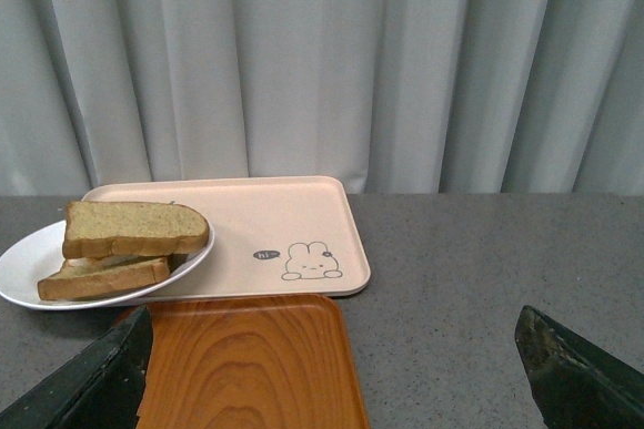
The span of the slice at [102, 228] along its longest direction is 137 mm.
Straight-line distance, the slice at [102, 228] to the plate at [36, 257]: 125 mm.
